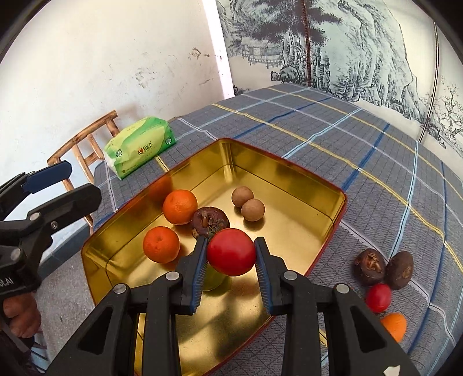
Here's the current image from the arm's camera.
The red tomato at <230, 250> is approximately three centimetres in width.
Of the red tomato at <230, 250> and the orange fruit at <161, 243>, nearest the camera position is the red tomato.
